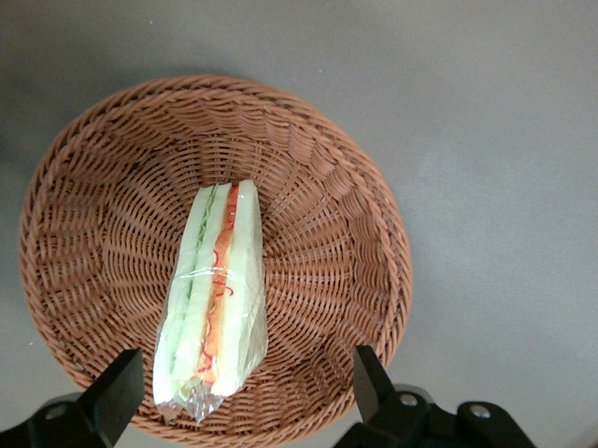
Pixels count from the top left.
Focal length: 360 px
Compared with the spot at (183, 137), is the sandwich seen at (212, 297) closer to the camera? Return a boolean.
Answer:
True
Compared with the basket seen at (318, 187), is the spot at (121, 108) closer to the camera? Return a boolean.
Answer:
True
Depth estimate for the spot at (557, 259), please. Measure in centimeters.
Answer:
About 31 centimeters.
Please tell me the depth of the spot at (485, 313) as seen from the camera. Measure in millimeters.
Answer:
About 320 millimeters.
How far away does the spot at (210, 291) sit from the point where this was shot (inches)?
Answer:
About 9 inches.
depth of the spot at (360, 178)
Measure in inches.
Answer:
About 9 inches.
